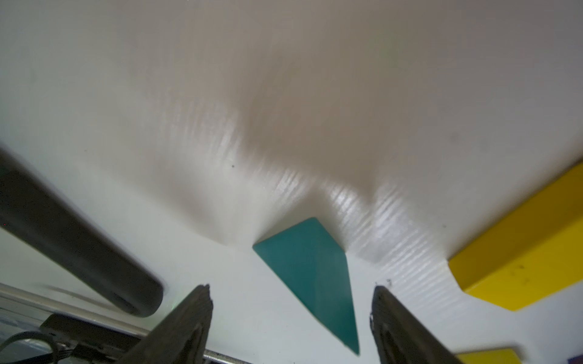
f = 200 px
Question: Which way, and how far, should the hand shift sideways to be centered on the yellow bar at (523, 261)? Use cm. No need to be exact.
Answer: Around 9 centimetres to the right.

Question: Depth of the yellow bar at (523, 261) from the viewer? Use cm. No need to be exact.
Answer: Roughly 7 centimetres.

